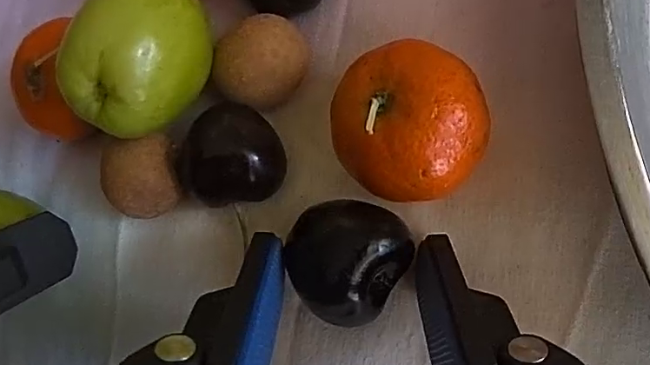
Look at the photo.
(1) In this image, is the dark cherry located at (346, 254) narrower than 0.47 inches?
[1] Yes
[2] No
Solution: [2]
